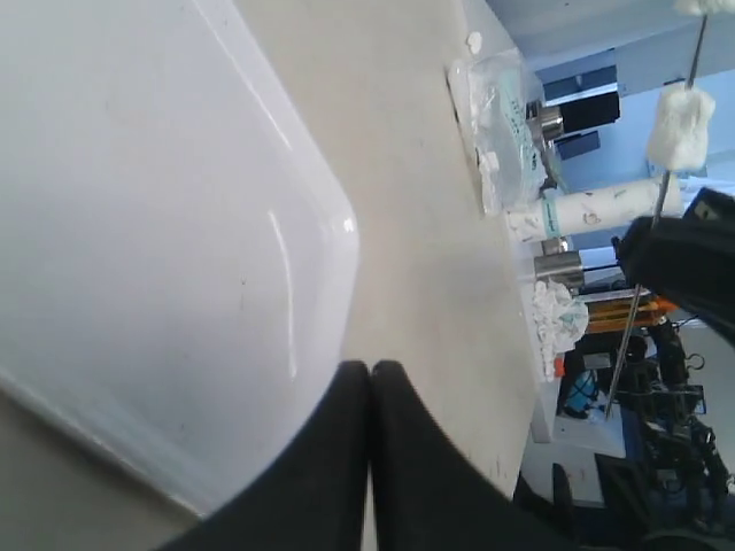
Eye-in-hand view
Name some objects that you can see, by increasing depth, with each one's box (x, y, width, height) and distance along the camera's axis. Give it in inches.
white plastic tray: [0, 0, 358, 513], 8.3 in
clear plastic bag: [469, 49, 78, 166], 31.6 in
white paper roll: [506, 176, 177, 66], 34.7 in
crumpled white plastic bag: [533, 281, 56, 101], 41.9 in

